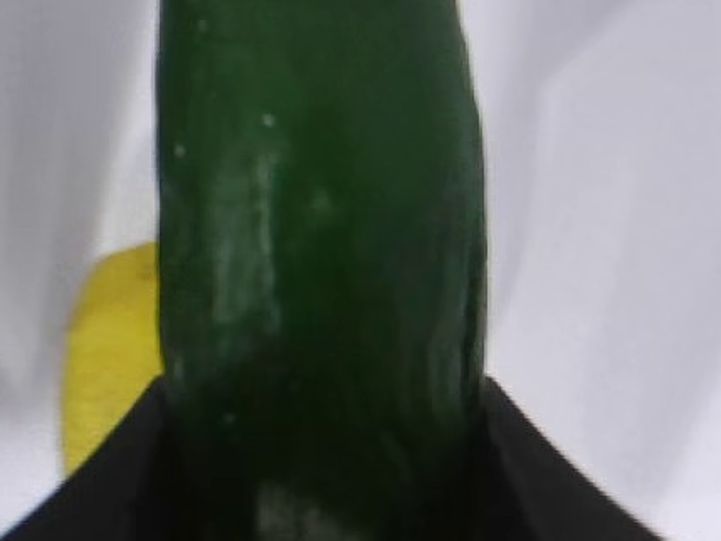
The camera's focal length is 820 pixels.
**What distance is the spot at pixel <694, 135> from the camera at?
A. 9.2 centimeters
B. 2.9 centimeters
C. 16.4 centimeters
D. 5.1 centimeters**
C.

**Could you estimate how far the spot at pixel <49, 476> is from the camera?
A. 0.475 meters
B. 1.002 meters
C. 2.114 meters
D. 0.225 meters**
D.

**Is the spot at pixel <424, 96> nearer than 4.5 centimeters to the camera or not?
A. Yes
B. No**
B.

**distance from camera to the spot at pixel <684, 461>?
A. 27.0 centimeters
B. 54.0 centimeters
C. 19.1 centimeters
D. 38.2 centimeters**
C.

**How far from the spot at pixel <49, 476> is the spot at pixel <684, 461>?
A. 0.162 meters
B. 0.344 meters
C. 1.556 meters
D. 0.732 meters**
A.

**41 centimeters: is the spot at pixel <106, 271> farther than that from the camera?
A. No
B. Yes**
A.

